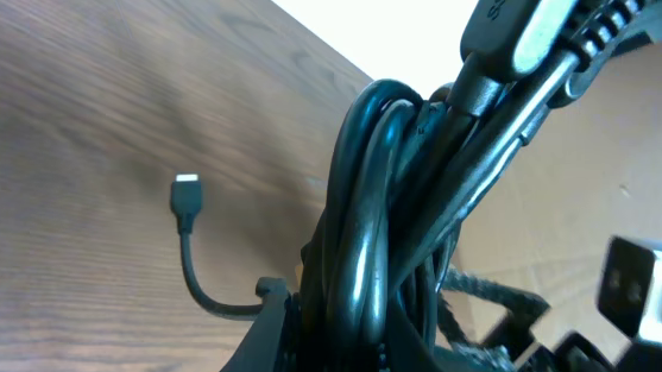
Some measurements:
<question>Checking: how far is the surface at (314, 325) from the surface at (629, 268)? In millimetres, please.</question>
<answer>179 millimetres</answer>
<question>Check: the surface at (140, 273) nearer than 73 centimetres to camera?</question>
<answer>yes</answer>
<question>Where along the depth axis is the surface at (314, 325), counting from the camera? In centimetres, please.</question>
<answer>7.7 centimetres</answer>
